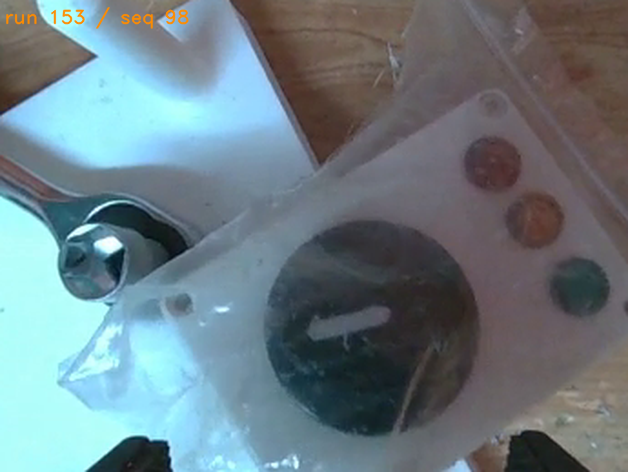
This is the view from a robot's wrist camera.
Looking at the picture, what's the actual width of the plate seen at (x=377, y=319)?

Best guess: 5.8 centimetres.

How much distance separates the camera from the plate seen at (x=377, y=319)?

Depth: 11.5 centimetres.

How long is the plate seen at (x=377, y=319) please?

Best guess, 9.2 centimetres.

